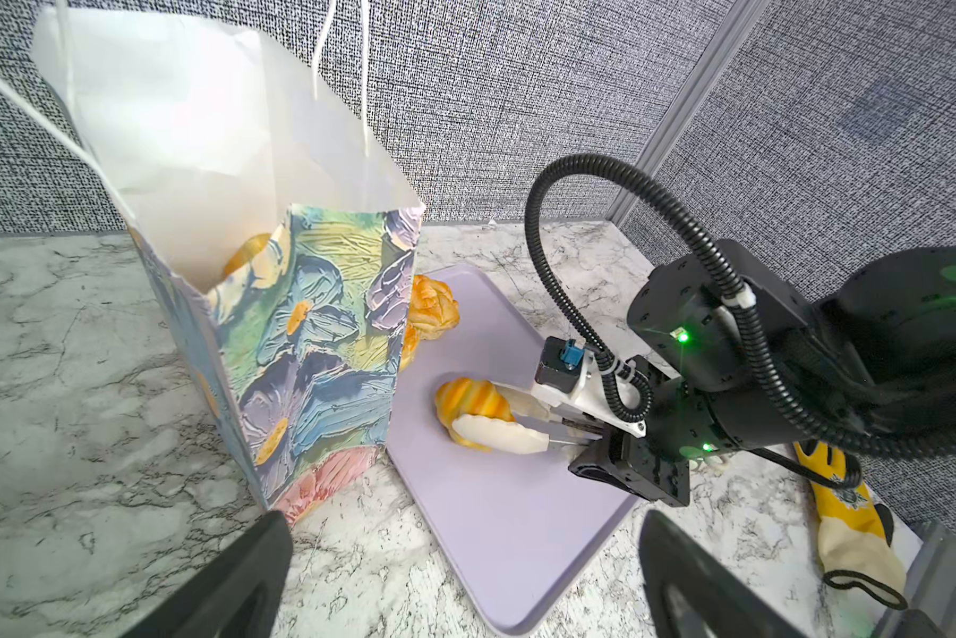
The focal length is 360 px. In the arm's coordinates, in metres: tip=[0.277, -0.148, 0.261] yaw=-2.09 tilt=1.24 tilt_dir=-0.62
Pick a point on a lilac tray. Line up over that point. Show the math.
Lilac tray: at (522, 521)
Where the gripper would land: (366, 636)
Gap right in the image ≈ 0.139 m
Gap up in the image ≈ 0.085 m
Image right, in the arm's axes = (cos(yaw), sin(yaw)) = (cos(-2.09), sin(-2.09)) = (-0.496, -0.868)
Image up, in the arm's axes = (-sin(yaw), cos(yaw)) = (0.868, -0.496)
Move = gap right × image right + gap up × image up = 0.139 × (-0.496, -0.868) + 0.085 × (0.868, -0.496) = (0.005, -0.163) m
Target = tip + move = (0.277, -0.148) + (0.005, -0.163) = (0.282, -0.311) m
Length of the move = √(0.005² + (-0.163)²) = 0.163 m
Lined up before the move (within 0.02 m)? 0.163 ≥ 0.02, so no
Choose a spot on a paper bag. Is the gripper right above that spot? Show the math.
Paper bag: at (231, 158)
Where the gripper would land: (366, 636)
Gap right in the image ≈ -0.167 m
Gap up in the image ≈ 0.258 m
Image right, in the arm's axes = (cos(yaw), sin(yaw)) = (cos(-2.09), sin(-2.09)) = (-0.496, -0.868)
Image up, in the arm's axes = (-sin(yaw), cos(yaw)) = (0.868, -0.496)
Move = gap right × image right + gap up × image up = -0.167 × (-0.496, -0.868) + 0.258 × (0.868, -0.496) = (0.307, 0.017) m
Target = tip + move = (0.277, -0.148) + (0.307, 0.017) = (0.584, -0.131) m
Length of the move = √(0.307² + 0.017²) = 0.307 m
Lined up (within 0.02 m)? 0.307 ≥ 0.02, so no
